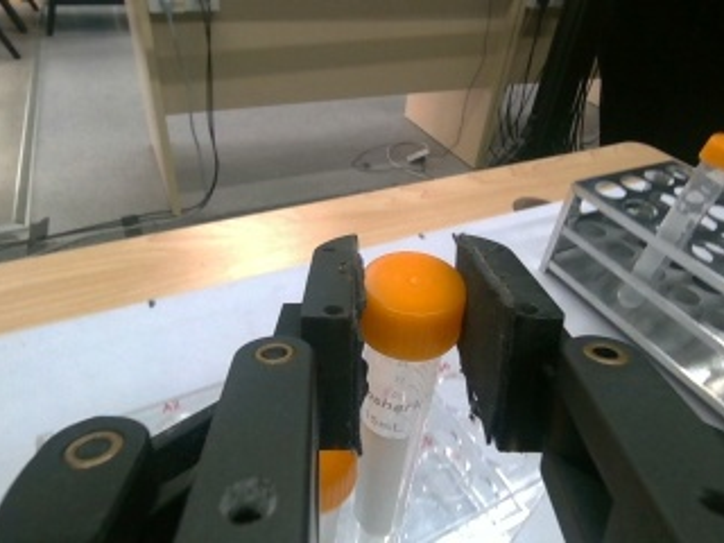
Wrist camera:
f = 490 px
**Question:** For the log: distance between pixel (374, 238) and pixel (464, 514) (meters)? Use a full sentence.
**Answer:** Pixel (374, 238) and pixel (464, 514) are 0.240 m apart.

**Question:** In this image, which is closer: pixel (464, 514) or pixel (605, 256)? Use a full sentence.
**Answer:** Between pixel (464, 514) and pixel (605, 256), the one that comes first in depth is pixel (464, 514).

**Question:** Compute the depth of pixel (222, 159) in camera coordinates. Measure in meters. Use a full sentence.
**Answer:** Pixel (222, 159) is at a depth of 1.896 m.

